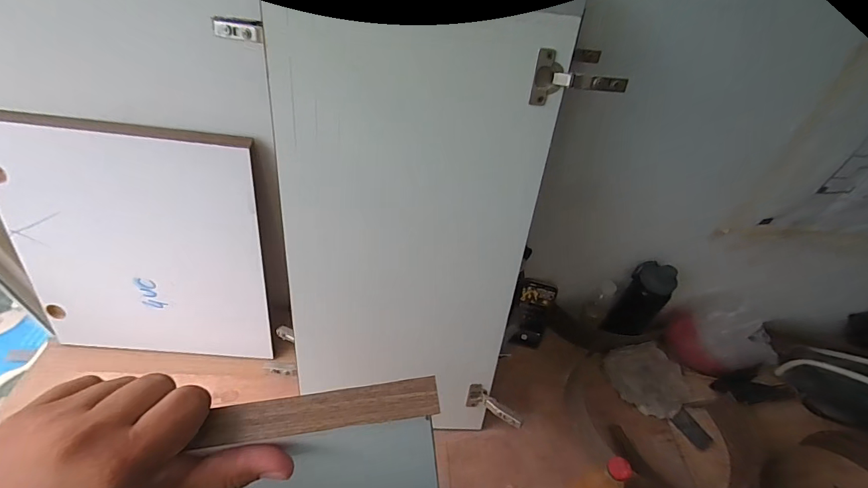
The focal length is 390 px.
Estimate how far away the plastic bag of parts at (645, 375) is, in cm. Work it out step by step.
Edges: (611, 350), (679, 410)
Physical size ≈ 21.1 cm
Apparent size = √((679 - 611)² + (410 - 350)²) = 91 px
Depth = focal length × physical size / apparent size = 390 × 21.1 / 91 = 90.4 cm
